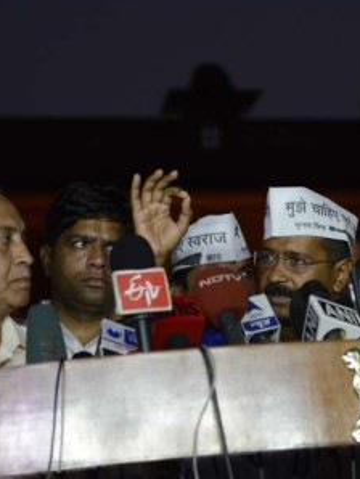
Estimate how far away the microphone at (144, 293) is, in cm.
207.2
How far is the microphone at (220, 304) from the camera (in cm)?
268.9
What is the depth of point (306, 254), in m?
3.656
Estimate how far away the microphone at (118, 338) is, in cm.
250.6
